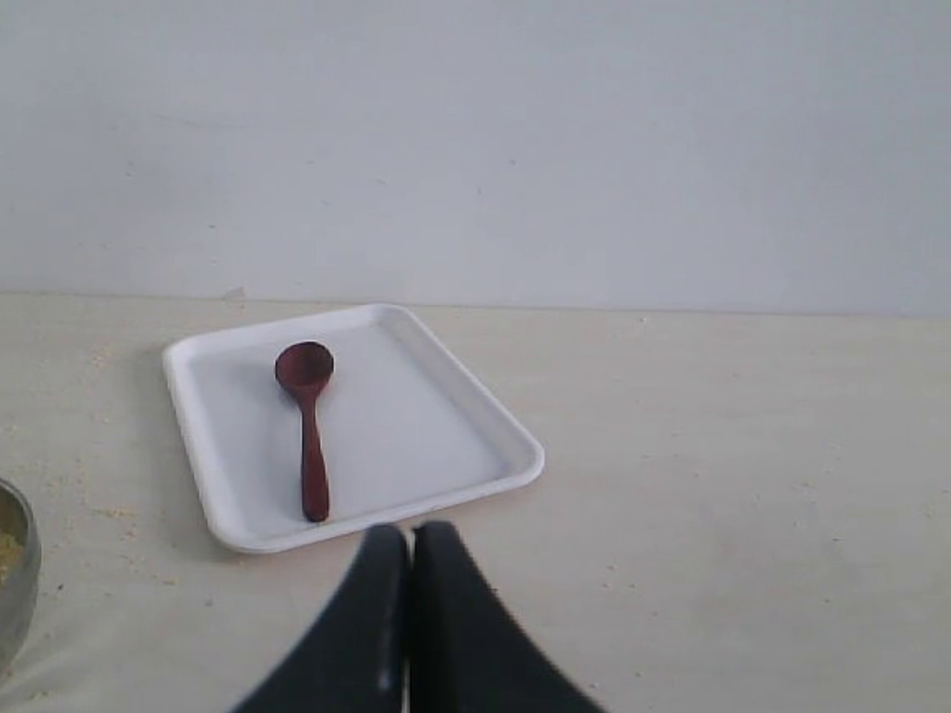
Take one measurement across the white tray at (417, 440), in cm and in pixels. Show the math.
Actual size: about 19.6 cm
Opposite edges: (189, 456), (478, 381)
Size in the image = sqrt((478 - 189)^2 + (456 - 381)^2) = 299 px
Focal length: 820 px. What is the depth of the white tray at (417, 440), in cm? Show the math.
Depth = focal length * actual size / size in the image = 820 * 19.6 / 299 = 53.8 cm
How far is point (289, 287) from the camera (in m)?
0.70
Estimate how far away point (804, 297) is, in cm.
66.7
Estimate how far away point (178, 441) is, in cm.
51.9
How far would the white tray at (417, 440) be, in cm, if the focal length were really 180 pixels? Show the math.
Depth = focal length * actual size / size in the image = 180 * 19.6 / 299 = 11.8 cm
